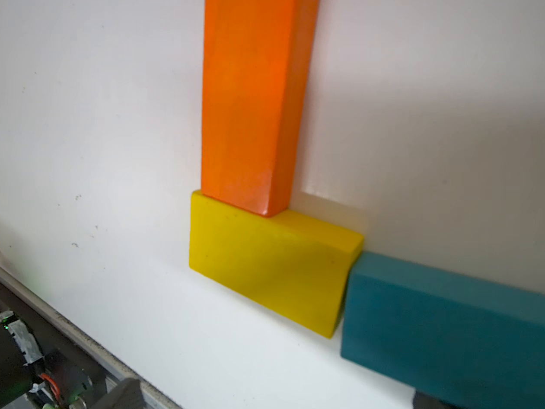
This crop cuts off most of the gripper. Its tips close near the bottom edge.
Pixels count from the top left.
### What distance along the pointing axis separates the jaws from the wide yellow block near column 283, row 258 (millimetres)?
Something like 17 millimetres.

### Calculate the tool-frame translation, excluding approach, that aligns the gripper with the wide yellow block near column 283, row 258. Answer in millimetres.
Move 3 millimetres to the right and 41 millimetres up.

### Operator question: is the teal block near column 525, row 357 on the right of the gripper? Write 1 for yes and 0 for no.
1

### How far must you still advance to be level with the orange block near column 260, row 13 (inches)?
Close to 1.2 inches.

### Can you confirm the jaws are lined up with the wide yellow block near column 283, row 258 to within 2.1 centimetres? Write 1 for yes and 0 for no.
0

